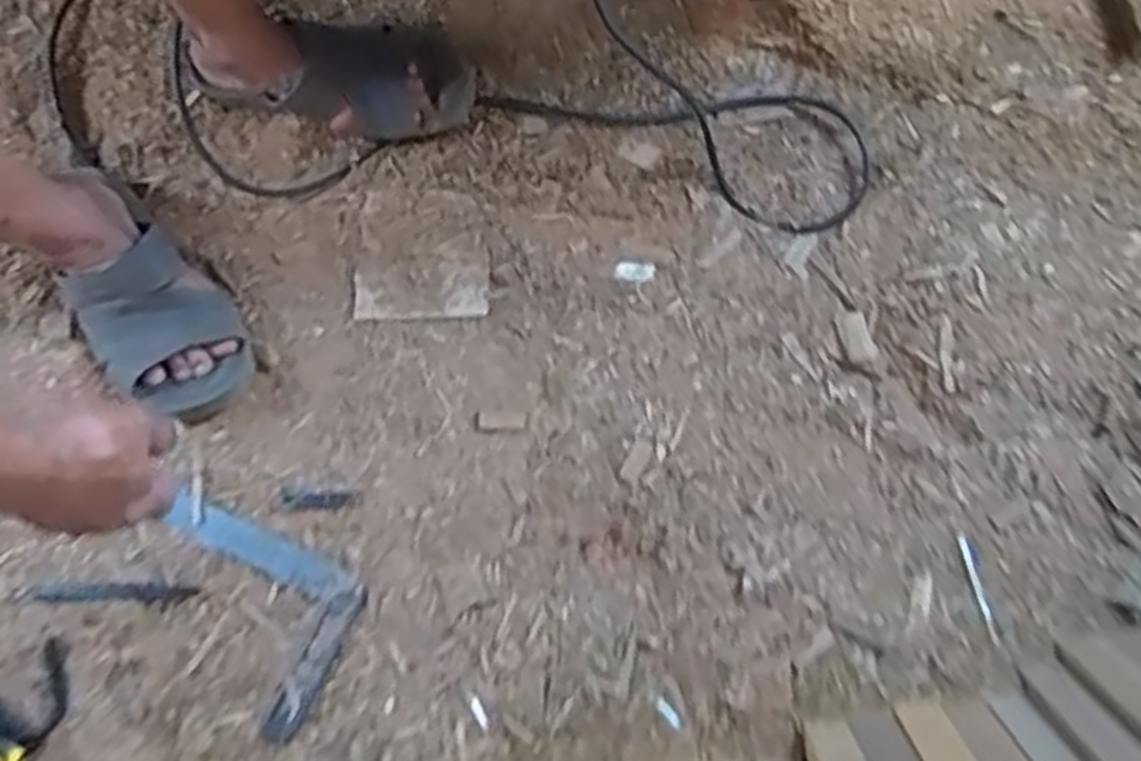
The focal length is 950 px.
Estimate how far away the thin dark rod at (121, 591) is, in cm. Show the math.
Edge pixels: (22, 593), (200, 592)
Real size ≈ 14.4 cm
Size in the image = sqrt((200 - 22)^2 + (593 - 592)^2) = 178 px
Depth = focal length * real size / size in the image = 950 * 14.4 / 178 = 76.9 cm
